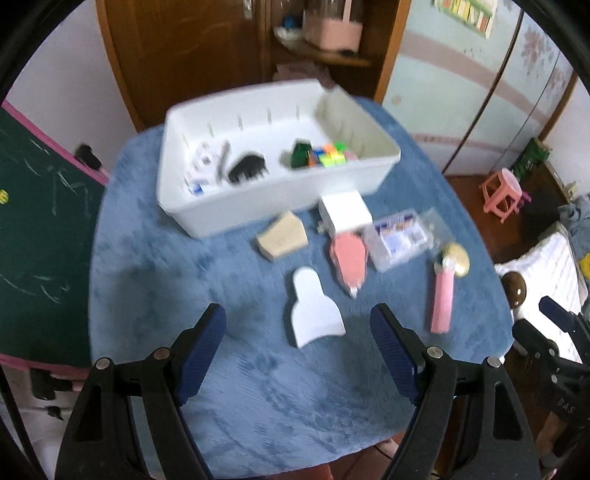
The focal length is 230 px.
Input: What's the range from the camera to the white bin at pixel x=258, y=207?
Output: Around 0.26 meters.
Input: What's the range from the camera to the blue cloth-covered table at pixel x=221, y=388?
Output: Around 0.20 meters.
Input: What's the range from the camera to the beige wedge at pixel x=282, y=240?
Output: Around 0.26 meters.
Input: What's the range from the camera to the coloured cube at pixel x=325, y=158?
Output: Around 0.28 meters.
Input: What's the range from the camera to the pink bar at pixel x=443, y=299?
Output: Around 0.24 meters.
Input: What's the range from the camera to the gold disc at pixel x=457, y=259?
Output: Around 0.27 meters.
